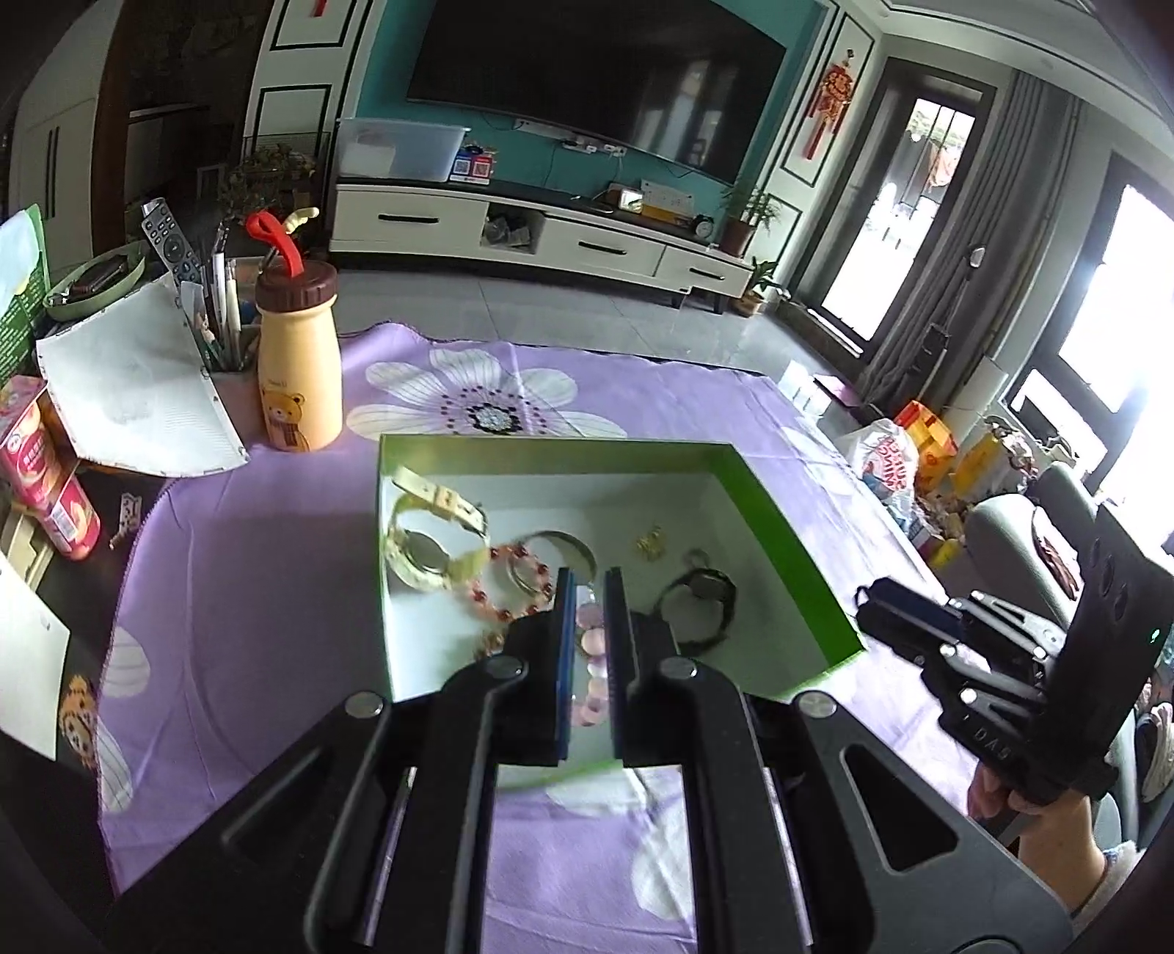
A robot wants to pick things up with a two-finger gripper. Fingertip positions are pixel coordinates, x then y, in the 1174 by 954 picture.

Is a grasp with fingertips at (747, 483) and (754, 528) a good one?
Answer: No

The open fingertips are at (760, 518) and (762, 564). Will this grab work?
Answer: No

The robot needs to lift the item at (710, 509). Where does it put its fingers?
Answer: [[782, 682], [816, 705]]

